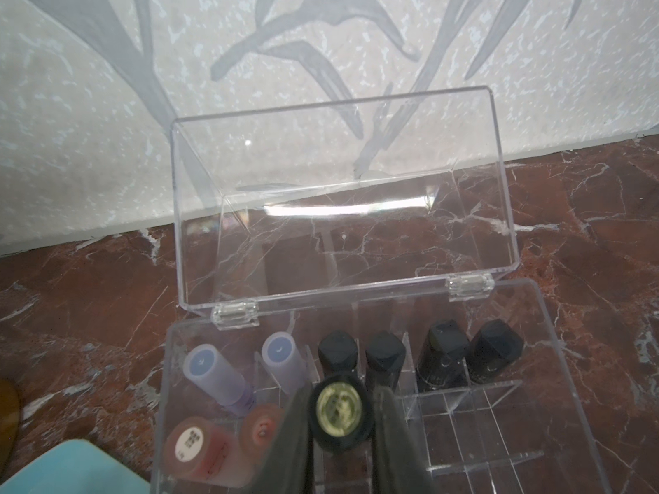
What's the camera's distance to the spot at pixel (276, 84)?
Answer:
About 292 millimeters from the camera.
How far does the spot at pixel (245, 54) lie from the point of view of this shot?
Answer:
It's 271 millimeters away.
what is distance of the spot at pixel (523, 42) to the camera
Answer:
Roughly 302 millimeters from the viewpoint.
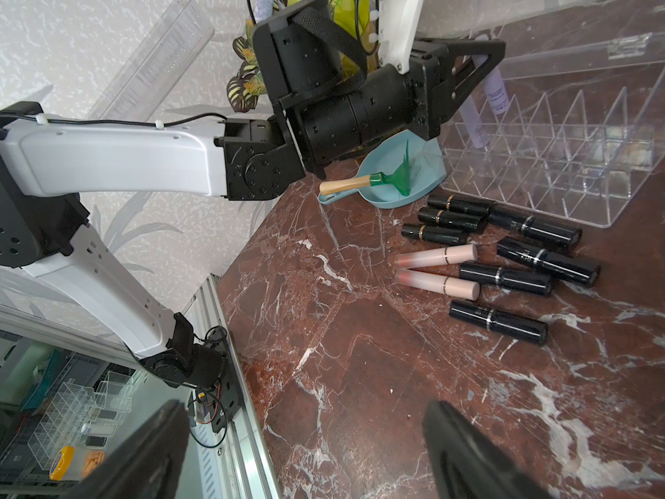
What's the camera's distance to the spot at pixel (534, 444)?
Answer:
About 233 millimeters from the camera.
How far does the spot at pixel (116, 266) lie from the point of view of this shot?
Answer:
It's 339 millimeters away.
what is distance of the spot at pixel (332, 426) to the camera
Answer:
Roughly 335 millimeters from the viewpoint.
